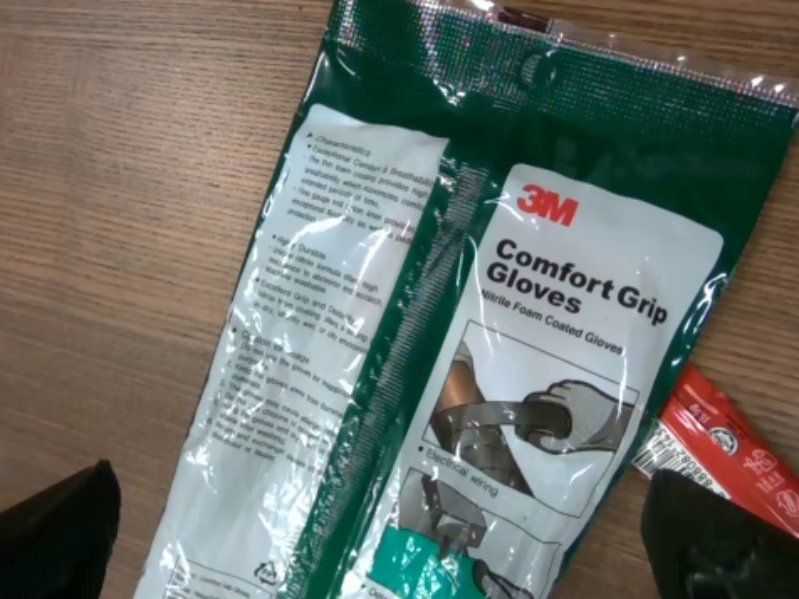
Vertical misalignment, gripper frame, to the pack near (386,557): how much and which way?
Down: 2.7 inches.
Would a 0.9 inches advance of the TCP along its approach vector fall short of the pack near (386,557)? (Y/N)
Y.
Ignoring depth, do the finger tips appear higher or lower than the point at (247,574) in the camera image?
Higher.
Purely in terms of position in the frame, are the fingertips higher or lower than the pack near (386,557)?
Higher.
